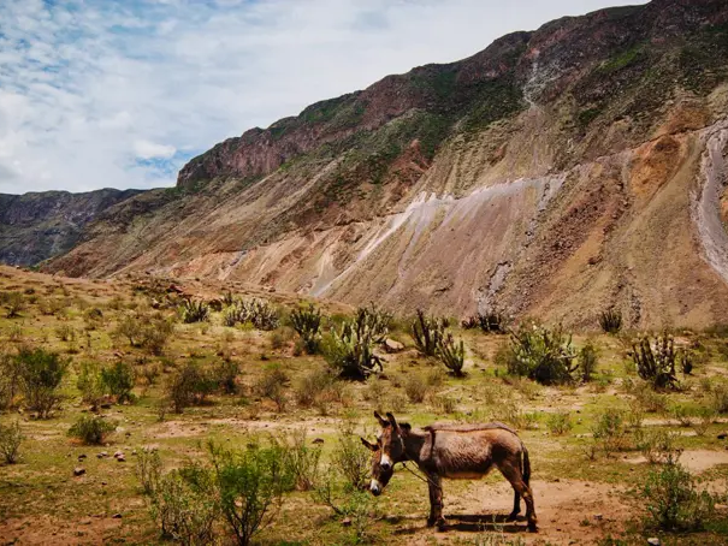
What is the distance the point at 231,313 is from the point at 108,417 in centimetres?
1472

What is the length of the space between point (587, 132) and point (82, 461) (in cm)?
5814

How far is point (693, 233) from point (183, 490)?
1570 inches

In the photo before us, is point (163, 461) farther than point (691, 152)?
No

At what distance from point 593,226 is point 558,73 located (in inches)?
1579

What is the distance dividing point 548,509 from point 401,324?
23.0 m

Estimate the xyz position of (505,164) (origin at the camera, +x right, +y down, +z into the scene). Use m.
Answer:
(16.93, -12.98, 59.08)

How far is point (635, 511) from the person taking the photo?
605cm

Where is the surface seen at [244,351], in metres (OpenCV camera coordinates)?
(-4.66, 3.09, 19.58)

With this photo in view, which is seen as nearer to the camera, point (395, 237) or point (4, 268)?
point (4, 268)

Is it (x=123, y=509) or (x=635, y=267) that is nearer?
(x=123, y=509)

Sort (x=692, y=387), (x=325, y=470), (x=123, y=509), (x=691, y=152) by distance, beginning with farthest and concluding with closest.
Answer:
(x=691, y=152) > (x=692, y=387) > (x=325, y=470) > (x=123, y=509)

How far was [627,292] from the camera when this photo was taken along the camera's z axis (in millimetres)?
34522

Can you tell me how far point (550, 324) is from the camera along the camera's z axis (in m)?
34.5

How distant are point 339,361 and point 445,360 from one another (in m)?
4.01

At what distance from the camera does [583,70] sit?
68212mm

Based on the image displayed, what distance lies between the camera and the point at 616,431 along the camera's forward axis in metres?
9.58

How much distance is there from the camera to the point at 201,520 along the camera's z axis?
522cm

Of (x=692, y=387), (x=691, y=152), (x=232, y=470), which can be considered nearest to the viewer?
(x=232, y=470)

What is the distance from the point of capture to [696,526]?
17.1ft

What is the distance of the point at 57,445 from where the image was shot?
30.3 ft

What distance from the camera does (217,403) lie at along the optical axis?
13550mm

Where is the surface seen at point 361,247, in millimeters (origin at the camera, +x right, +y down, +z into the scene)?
(-273, -3135, 60356)
